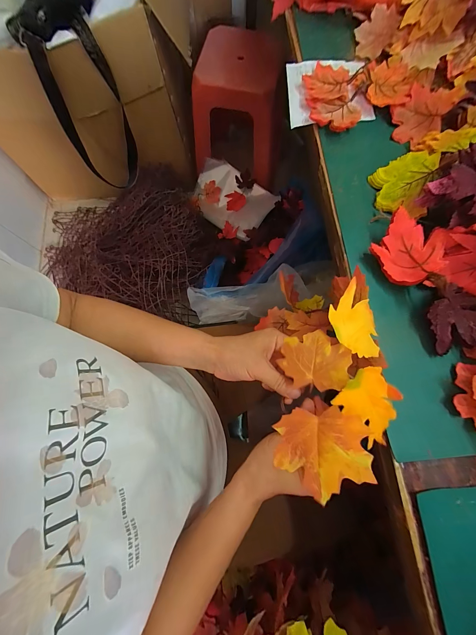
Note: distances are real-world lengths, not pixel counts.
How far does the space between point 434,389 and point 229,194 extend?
1.009 m

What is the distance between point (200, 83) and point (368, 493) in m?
1.358

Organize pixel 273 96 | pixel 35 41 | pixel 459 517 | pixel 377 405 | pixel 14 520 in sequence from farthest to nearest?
pixel 273 96 → pixel 35 41 → pixel 459 517 → pixel 377 405 → pixel 14 520

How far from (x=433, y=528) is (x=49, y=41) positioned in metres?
1.150

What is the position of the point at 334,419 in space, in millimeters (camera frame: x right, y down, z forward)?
(93, 99, 249)

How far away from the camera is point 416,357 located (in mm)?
345

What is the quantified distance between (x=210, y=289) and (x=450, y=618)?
2.263 ft

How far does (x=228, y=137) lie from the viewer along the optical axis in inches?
52.83

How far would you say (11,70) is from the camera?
0.664 m

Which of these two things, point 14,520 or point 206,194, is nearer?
point 14,520

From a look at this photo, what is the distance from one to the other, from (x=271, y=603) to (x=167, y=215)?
114.2cm

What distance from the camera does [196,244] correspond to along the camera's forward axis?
1016 millimetres

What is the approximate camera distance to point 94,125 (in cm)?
81.1

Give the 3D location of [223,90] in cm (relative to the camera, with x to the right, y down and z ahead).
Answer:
(-4.4, -71.0, 80.8)

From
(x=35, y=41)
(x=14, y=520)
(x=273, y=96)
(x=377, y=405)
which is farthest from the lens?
(x=273, y=96)

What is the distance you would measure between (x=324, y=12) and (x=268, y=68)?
1.256 feet

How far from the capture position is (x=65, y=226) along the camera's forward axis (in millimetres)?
1209

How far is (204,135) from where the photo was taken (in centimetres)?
96.6

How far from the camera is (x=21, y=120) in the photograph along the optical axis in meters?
0.826

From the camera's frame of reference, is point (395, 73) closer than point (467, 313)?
No

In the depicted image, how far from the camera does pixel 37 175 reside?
1.087 m

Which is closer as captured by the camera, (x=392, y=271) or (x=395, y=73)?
(x=392, y=271)

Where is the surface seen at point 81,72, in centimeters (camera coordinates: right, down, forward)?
(-41.2, -64.1, 67.7)
